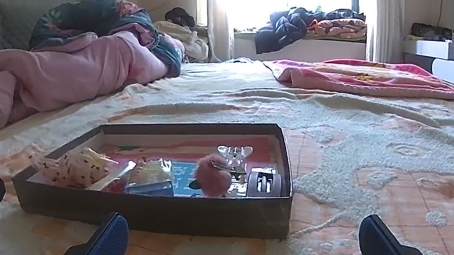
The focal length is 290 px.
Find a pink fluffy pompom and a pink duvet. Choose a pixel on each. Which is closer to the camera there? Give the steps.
Pink fluffy pompom: pixel (213, 180), depth: about 25.2 cm
Pink duvet: pixel (19, 83), depth: about 67.1 cm
Depths: 25.2 < 67.1
Answer: pink fluffy pompom
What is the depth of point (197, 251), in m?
0.21
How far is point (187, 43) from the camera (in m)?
2.29
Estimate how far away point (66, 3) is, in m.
1.11
